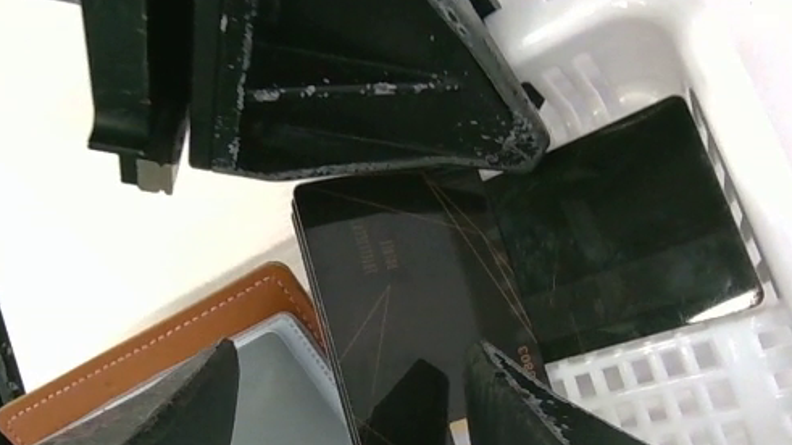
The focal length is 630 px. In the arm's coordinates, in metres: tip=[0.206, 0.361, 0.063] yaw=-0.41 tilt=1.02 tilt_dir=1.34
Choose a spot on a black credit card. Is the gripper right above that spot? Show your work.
Black credit card: at (407, 265)
Spot straight below the gripper: (350, 357)
Gap right in the picture ~ 0.012 m
Gap up in the picture ~ 0.022 m
Picture right, in the arm's axes = (cos(yaw), sin(yaw)) = (cos(-0.41), sin(-0.41)) = (0.917, -0.399)
Picture up, in the arm's axes = (-sin(yaw), cos(yaw)) = (0.399, 0.917)
Move = gap right * picture right + gap up * picture up = 0.012 * (0.917, -0.399) + 0.022 * (0.399, 0.917) = (0.020, 0.015) m
Target = tip + move = (0.206, 0.361) + (0.020, 0.015) = (0.226, 0.376) m
Distance to move = sqrt(0.020**2 + 0.015**2) = 0.025 m
Lined up (within 0.02 m)? 0.025 >= 0.02, so no
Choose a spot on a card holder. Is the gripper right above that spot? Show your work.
Card holder: at (266, 291)
Spot straight below the gripper: (350, 357)
Gap right in the picture ~ -0.027 m
Gap up in the picture ~ 0.017 m
Picture right, in the arm's axes = (cos(yaw), sin(yaw)) = (cos(-0.41), sin(-0.41)) = (0.917, -0.399)
Picture up, in the arm's axes = (-sin(yaw), cos(yaw)) = (0.399, 0.917)
Move = gap right * picture right + gap up * picture up = -0.027 * (0.917, -0.399) + 0.017 * (0.399, 0.917) = (-0.018, 0.026) m
Target = tip + move = (0.206, 0.361) + (-0.018, 0.026) = (0.188, 0.387) m
Distance to move = sqrt((-0.018)**2 + 0.026**2) = 0.032 m
Lined up (within 0.02 m)? 0.032 >= 0.02, so no
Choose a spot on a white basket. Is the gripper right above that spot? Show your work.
White basket: at (758, 395)
Spot straight below the gripper: (350, 357)
Gap right in the picture ~ 0.100 m
Gap up in the picture ~ -0.010 m
Picture right, in the arm's axes = (cos(yaw), sin(yaw)) = (cos(-0.41), sin(-0.41)) = (0.917, -0.399)
Picture up, in the arm's axes = (-sin(yaw), cos(yaw)) = (0.399, 0.917)
Move = gap right * picture right + gap up * picture up = 0.100 * (0.917, -0.399) + (-0.010) * (0.399, 0.917) = (0.088, -0.049) m
Target = tip + move = (0.206, 0.361) + (0.088, -0.049) = (0.294, 0.312) m
Distance to move = sqrt(0.088**2 + (-0.049)**2) = 0.101 m
Lined up (within 0.02 m)? 0.101 >= 0.02, so no
